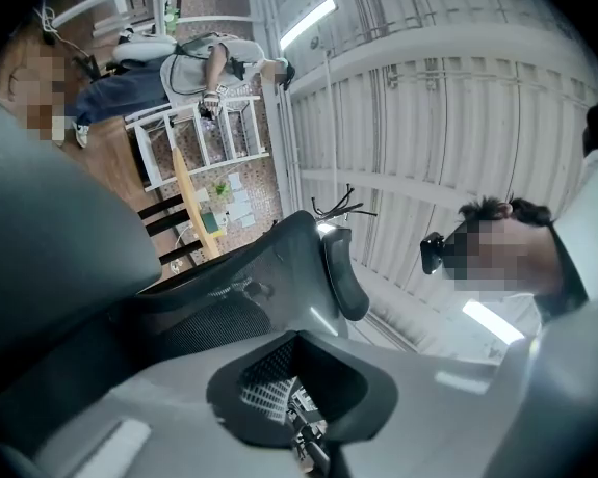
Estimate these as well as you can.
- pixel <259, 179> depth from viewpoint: 288 cm
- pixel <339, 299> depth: 50 cm
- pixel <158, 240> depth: 160 cm
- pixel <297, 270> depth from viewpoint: 41 cm
